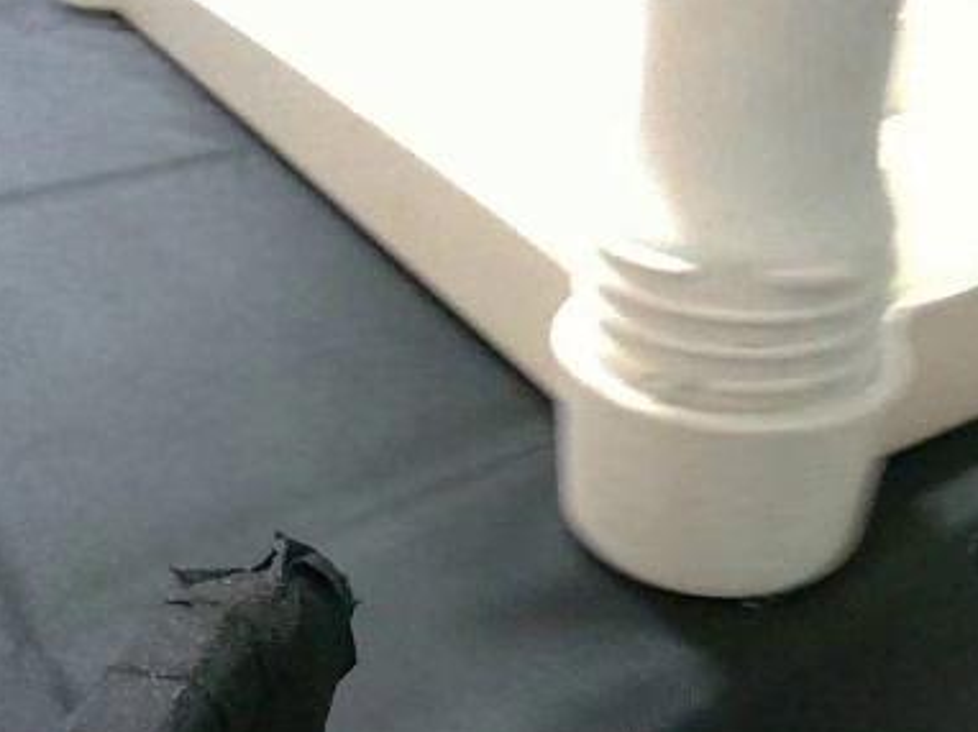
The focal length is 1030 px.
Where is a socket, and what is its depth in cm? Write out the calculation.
Position in the image: (741, 354)
Opposite edges: (595, 221), (894, 235)
Span in pixels = √((894 − 595)² + (235 − 221)²) = 299 px
Actual span ≈ 4.2 cm
Distance = focal length × actual span ÷ span in pixels = 1030 × 4.2 ÷ 299 = 14.5 cm
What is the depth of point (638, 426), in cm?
15.4
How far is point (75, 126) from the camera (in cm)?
35.9
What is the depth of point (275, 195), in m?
0.305
